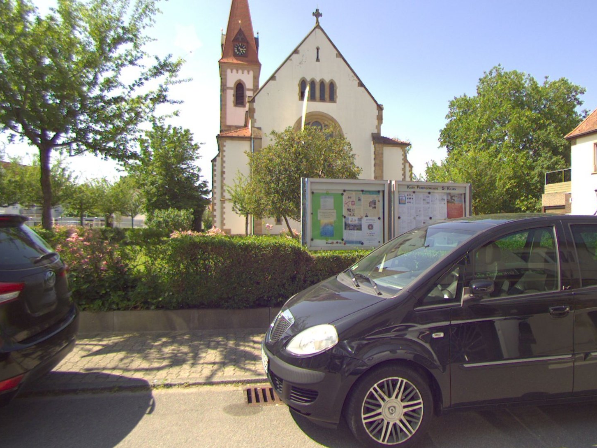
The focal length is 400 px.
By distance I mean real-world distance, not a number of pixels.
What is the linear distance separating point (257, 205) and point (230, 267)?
9.44 metres

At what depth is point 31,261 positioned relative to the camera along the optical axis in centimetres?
326

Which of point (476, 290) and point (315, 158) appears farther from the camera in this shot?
point (315, 158)

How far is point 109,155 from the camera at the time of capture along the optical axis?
656cm

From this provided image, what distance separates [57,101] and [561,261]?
6384 millimetres

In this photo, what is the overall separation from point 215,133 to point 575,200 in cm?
2824

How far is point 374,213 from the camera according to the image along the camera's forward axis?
639 centimetres

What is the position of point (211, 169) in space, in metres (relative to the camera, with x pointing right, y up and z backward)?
(-7.59, 4.59, -35.74)

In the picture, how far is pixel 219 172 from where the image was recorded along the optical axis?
1405 inches

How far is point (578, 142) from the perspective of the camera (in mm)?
27399

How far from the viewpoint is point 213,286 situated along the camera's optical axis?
19.0 ft

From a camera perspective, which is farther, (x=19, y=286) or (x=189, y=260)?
(x=189, y=260)

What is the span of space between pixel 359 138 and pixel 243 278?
33517 mm

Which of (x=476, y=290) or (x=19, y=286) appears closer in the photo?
(x=19, y=286)

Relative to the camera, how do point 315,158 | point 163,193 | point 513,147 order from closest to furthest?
point 315,158 → point 163,193 → point 513,147

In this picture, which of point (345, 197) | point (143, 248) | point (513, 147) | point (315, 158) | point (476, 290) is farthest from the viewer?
point (513, 147)

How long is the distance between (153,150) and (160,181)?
112 inches

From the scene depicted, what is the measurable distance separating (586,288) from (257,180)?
13512mm

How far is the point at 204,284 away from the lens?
5.82 m

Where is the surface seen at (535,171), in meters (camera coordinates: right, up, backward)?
(23.21, 4.96, -38.73)

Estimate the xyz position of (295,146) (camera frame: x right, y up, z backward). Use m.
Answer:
(-0.11, 2.59, -14.16)

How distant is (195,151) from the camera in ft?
145

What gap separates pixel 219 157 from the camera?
35631 millimetres
